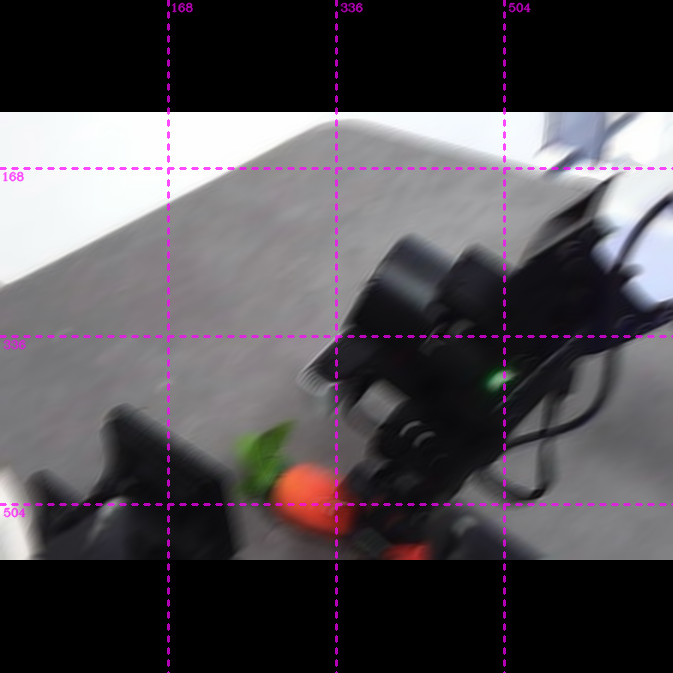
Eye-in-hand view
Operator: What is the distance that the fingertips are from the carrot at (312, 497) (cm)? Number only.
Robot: 43.2
